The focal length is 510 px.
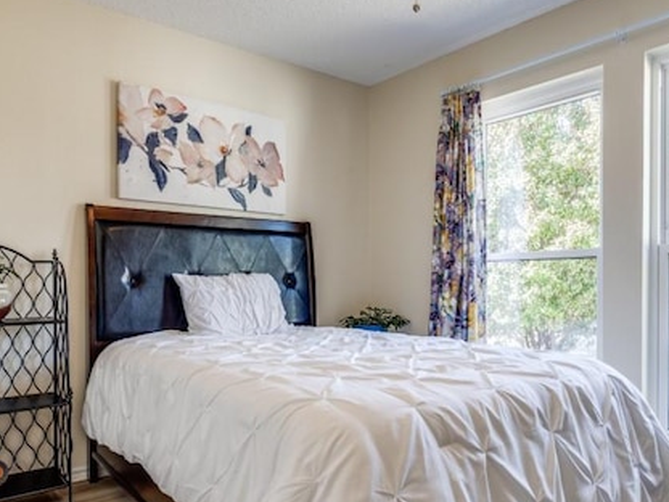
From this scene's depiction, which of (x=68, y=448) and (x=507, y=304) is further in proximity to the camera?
(x=507, y=304)

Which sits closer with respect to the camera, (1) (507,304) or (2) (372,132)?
(1) (507,304)

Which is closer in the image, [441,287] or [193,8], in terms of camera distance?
[193,8]

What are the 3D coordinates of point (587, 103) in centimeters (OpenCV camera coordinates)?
(145, -85, 323)

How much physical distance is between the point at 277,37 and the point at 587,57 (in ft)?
6.03

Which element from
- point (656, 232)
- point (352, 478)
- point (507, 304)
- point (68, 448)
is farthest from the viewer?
point (507, 304)

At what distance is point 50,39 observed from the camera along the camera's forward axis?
266 centimetres

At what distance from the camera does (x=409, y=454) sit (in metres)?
1.19

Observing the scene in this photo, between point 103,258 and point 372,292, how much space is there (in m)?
2.21

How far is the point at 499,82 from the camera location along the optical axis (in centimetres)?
352

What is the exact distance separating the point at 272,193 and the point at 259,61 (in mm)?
945

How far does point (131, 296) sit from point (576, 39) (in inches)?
115

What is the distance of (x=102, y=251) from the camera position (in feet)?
8.86

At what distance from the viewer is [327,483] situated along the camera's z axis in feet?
3.74

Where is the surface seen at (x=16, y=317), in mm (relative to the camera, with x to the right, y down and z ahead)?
(-1629, 342, 2418)

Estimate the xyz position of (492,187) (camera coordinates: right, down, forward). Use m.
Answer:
(1.05, -0.42, 3.65)

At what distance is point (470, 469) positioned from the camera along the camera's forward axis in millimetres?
1328

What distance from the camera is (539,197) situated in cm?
340

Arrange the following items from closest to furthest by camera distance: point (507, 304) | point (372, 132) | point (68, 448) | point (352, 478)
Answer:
point (352, 478)
point (68, 448)
point (507, 304)
point (372, 132)

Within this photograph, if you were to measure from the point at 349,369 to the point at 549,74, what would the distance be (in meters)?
2.44

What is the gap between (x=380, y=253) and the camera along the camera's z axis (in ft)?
13.7

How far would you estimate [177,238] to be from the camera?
9.84 ft

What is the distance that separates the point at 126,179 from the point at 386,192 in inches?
81.7
